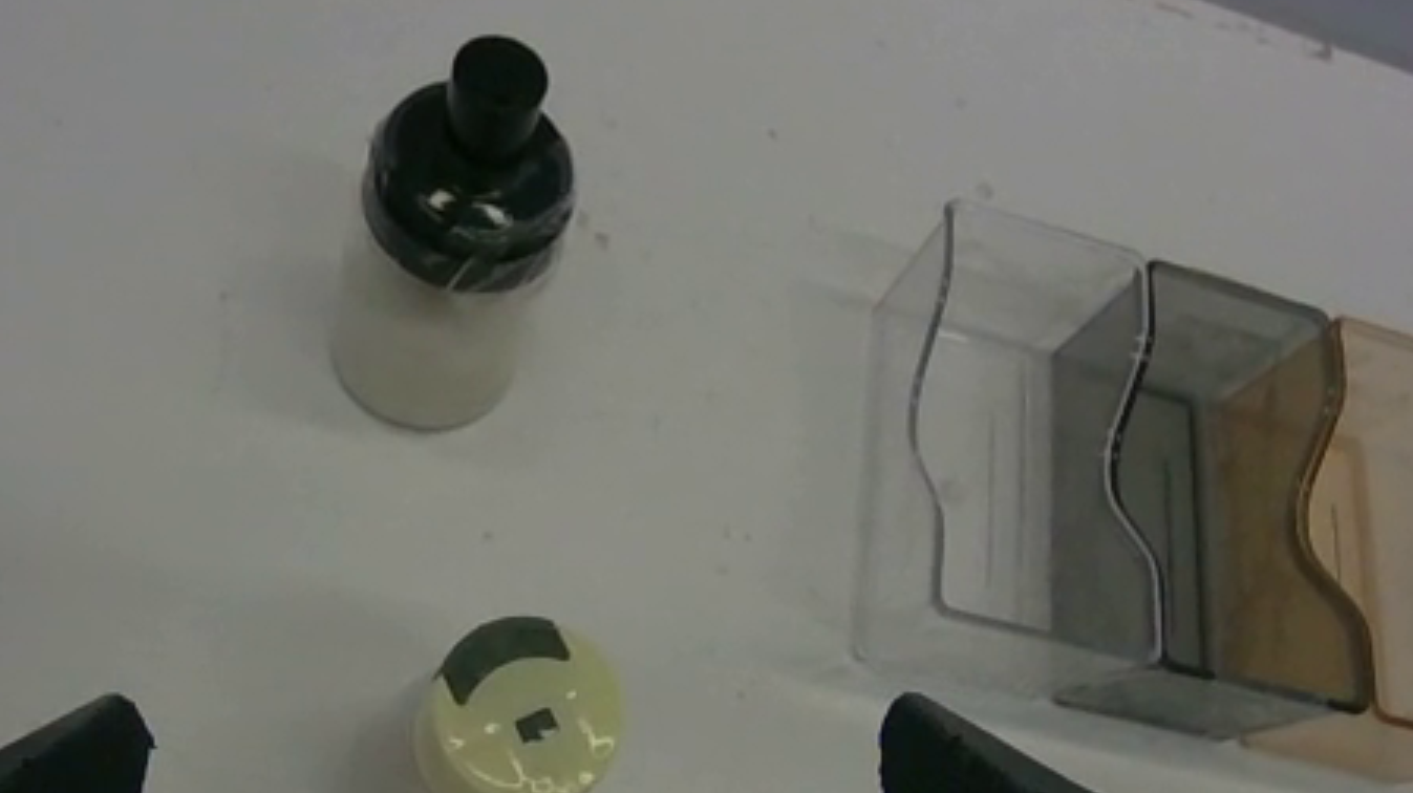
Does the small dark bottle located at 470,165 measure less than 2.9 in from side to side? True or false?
True.
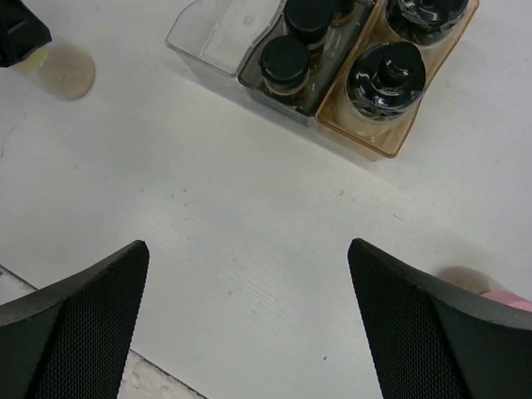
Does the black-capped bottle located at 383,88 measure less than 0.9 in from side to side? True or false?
False.
